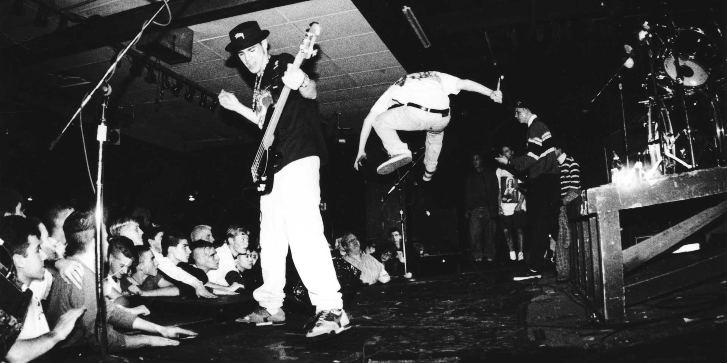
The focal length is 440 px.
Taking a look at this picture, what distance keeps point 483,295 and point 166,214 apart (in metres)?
9.18

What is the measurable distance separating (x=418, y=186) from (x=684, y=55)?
17.7 ft

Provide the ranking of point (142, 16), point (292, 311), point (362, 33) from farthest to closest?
1. point (362, 33)
2. point (142, 16)
3. point (292, 311)

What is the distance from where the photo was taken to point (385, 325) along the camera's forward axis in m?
2.48

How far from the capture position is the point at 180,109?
8984 millimetres

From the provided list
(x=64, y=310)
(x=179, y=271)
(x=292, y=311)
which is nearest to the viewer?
(x=64, y=310)

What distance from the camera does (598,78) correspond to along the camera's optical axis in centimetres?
778

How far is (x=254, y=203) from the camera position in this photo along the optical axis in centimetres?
347

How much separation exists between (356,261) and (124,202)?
251 inches

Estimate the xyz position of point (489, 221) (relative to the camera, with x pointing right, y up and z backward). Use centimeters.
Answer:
(218, -68, -758)

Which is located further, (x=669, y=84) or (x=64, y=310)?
(x=669, y=84)

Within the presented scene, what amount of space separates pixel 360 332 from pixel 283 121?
4.17 ft

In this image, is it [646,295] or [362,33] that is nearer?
[646,295]

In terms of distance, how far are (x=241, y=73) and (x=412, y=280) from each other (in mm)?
4047

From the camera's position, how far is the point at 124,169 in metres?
9.52

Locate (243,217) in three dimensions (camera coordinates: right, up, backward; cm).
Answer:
(-297, -90, -1081)

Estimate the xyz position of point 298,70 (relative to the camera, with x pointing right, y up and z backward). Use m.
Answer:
(-0.35, 0.60, -2.38)

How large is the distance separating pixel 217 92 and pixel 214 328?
20.8ft

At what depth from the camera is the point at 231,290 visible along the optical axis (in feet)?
14.7

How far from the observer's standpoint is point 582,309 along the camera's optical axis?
2.53m

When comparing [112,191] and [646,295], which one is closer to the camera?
[646,295]

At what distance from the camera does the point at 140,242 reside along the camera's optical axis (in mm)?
4160

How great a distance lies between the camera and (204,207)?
11570 mm
